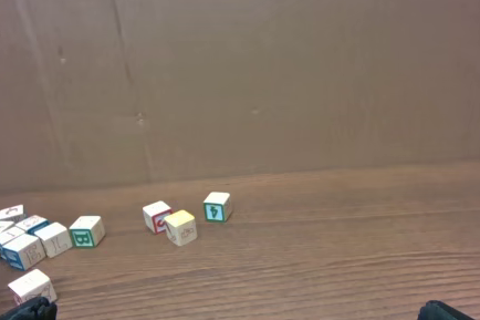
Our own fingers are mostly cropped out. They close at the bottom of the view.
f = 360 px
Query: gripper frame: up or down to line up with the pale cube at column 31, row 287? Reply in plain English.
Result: To aim directly at the pale cube at column 31, row 287, the end effector must shift, in its own frame, down.
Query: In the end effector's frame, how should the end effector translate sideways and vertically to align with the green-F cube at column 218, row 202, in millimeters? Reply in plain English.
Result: In the gripper frame, pointing the fingers straight at the green-F cube at column 218, row 202 calls for a shift of 39 mm left and 150 mm down.
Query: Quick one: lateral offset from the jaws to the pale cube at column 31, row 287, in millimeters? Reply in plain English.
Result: The arm's lateral step to align the jaws with the pale cube at column 31, row 287 is 216 mm left.
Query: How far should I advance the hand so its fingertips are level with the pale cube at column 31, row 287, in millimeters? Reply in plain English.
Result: Depth-wise, along the approach, the pale cube at column 31, row 287 lies in front of the fingers by 209 mm.
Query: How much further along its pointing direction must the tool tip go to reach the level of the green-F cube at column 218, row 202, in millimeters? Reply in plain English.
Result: In the gripper's forward direction, the gap from the tips to the green-F cube at column 218, row 202 measures 359 mm.
